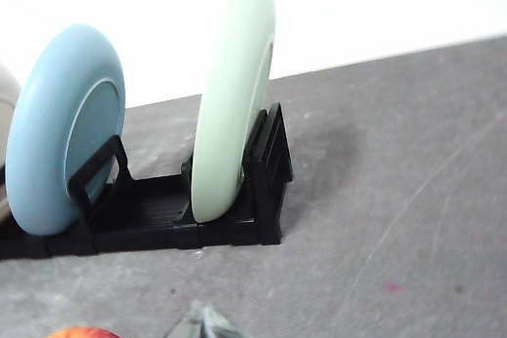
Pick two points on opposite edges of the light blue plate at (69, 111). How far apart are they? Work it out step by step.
Physical span: about 18.2 cm
Edge pixels: (16, 220), (107, 40)
Span in pixels = sqrt((107 - 16)^2 + (220 - 40)^2) = 202 px
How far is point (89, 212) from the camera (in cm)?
42.0
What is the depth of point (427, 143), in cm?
42.8
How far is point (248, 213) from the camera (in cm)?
36.6
